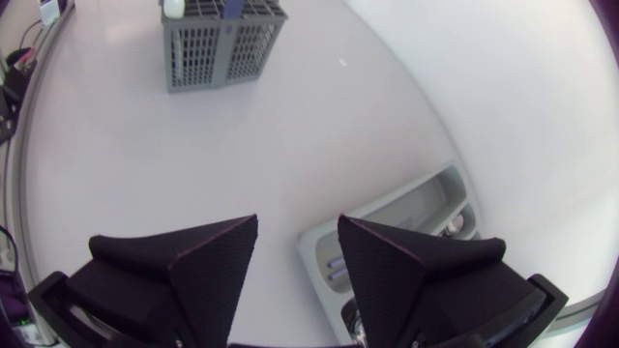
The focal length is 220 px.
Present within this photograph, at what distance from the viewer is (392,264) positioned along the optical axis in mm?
61

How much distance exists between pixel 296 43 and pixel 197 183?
0.334 metres

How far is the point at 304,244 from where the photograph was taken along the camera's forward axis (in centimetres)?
21.4

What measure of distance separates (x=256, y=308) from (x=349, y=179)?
212mm

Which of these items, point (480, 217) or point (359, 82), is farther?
point (480, 217)

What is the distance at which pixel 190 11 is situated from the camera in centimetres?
17.1

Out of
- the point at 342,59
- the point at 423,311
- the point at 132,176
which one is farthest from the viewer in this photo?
the point at 342,59

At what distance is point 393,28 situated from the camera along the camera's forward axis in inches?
21.82

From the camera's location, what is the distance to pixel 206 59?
0.230 meters

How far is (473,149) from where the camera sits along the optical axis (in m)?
0.471

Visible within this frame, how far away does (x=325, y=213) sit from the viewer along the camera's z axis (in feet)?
0.898

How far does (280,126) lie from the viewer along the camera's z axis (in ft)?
0.989

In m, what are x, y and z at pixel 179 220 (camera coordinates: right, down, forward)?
(-0.128, 0.061, 0.202)

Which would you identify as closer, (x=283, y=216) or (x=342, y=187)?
(x=283, y=216)

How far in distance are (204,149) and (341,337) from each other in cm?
27.0

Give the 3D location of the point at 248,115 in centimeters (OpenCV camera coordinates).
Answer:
(-7.1, -6.4, 28.8)

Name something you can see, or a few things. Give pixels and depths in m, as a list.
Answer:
- tray (315, 242): 0.217 m

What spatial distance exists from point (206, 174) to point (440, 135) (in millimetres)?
545
